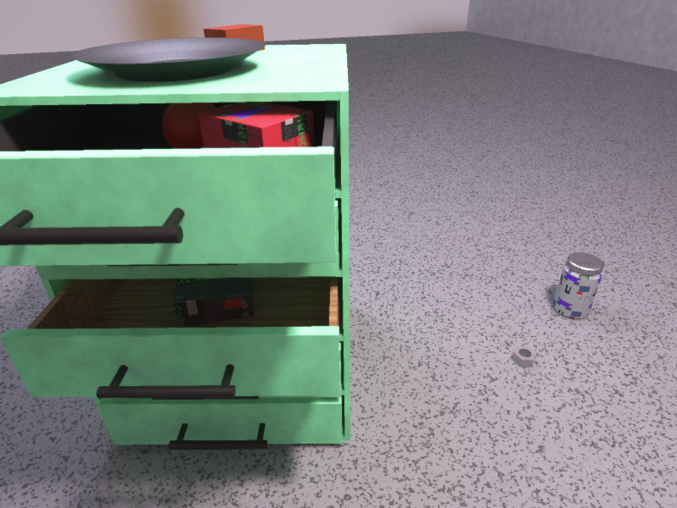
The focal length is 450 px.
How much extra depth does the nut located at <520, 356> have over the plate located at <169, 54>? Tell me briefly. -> Looks like 20.9 centimetres.
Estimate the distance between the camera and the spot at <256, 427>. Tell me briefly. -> 60.5 centimetres or so.
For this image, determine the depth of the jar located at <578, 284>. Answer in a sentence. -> The camera is 80.8 centimetres from the jar located at <578, 284>.
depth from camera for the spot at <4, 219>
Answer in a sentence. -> The depth is 30.9 centimetres.
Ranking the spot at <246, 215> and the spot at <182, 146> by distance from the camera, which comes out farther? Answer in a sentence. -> It's the spot at <182, 146>.
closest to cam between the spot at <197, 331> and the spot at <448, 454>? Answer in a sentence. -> The closer one is the spot at <197, 331>.
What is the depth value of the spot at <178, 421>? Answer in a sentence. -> The camera is 59.8 centimetres from the spot at <178, 421>.
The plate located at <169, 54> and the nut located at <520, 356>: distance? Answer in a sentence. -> It comes to 67.7 centimetres.
